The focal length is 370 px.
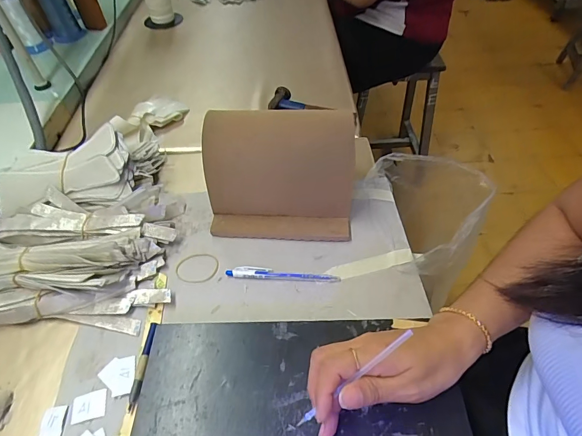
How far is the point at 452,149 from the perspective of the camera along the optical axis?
5.305ft

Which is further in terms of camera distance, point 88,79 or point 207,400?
point 88,79

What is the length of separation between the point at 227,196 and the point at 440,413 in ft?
1.105

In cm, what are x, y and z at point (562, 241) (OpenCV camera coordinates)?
(25.0, 2.2, 33.7)

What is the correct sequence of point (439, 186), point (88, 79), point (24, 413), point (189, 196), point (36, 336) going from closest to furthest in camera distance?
1. point (24, 413)
2. point (36, 336)
3. point (189, 196)
4. point (439, 186)
5. point (88, 79)

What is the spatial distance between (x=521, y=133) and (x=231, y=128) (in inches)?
66.93

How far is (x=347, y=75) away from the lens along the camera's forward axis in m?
1.084

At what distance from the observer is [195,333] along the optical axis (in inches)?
15.22

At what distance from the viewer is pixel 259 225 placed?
1.606 ft

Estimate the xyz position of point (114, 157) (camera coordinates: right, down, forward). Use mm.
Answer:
(-242, -83, 502)

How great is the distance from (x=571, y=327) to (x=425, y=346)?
0.105m

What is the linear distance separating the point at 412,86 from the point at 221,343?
1340 mm

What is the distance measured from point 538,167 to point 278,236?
1.535m

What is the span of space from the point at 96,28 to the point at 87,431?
862 mm

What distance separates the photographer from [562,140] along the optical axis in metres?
1.638

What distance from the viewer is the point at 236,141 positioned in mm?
445

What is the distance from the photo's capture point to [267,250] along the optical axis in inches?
18.70

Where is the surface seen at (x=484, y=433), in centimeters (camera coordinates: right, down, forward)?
(17.9, 20.0, 33.9)

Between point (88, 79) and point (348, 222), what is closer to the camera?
point (348, 222)

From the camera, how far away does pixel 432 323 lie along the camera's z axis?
0.329 m

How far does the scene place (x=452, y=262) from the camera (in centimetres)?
45.8

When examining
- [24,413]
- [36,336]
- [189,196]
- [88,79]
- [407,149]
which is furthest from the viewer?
[407,149]

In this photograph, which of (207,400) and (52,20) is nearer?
(207,400)
